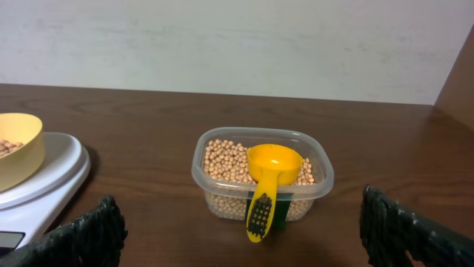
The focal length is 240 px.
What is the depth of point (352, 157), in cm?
42.3
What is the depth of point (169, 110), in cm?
52.3
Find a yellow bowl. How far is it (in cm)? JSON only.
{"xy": [20, 125], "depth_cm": 30.7}
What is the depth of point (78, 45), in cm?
54.1
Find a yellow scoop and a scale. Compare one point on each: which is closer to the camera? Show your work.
Yellow scoop: pixel (275, 162), depth ≈ 30.2 cm
Scale: pixel (33, 201), depth ≈ 26.8 cm
Compare the depths: 26.8 < 30.2
Closer to the camera: scale
